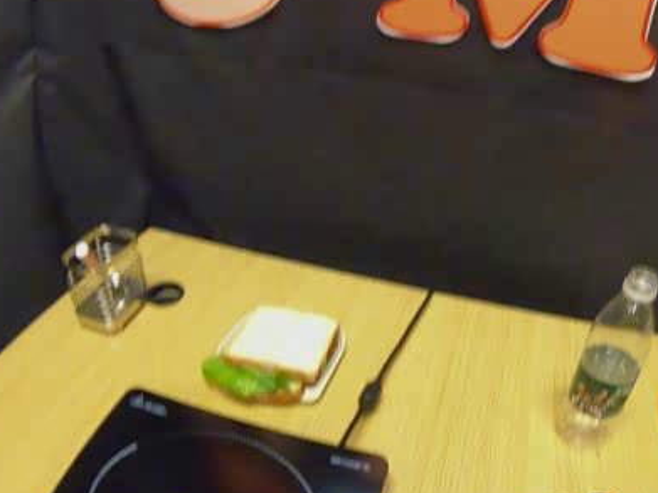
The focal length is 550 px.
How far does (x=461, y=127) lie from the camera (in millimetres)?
593

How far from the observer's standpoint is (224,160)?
760 mm

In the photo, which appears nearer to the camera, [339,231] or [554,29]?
[554,29]

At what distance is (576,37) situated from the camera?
0.480m

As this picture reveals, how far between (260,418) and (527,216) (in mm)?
415

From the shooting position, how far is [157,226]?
879 millimetres

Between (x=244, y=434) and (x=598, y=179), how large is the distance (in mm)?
481

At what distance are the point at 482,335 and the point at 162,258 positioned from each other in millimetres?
415

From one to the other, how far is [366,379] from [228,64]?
483mm

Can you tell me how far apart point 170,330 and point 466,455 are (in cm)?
31.9

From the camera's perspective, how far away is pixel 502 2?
49.1 cm

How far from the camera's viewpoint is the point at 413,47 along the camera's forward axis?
56.1cm

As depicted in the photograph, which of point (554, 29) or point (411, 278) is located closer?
point (554, 29)

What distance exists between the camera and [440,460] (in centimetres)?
36.8

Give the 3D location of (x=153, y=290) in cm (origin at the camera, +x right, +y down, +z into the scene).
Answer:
(-20.4, 5.1, 59.1)

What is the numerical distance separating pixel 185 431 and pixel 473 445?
0.219m

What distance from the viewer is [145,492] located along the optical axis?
30.5cm

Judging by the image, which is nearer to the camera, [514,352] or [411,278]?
[514,352]

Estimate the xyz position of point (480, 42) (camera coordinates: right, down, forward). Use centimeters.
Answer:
(14.4, -24.9, 52.5)

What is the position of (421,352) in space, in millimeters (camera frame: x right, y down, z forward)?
(84, 113, 495)

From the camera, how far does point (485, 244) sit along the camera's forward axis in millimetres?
669
